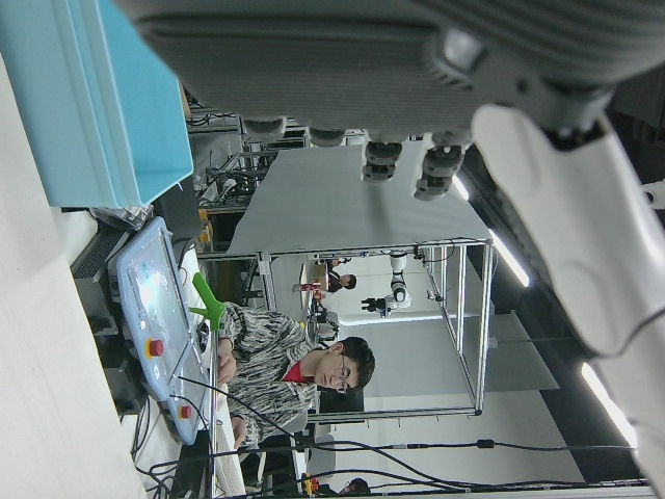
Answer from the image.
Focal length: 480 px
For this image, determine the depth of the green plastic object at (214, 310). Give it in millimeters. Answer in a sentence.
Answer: The green plastic object at (214, 310) sits 1284 millimeters from the camera.
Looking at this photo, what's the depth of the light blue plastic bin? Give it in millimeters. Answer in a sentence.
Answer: Measured from the camera, the light blue plastic bin is 580 millimeters away.
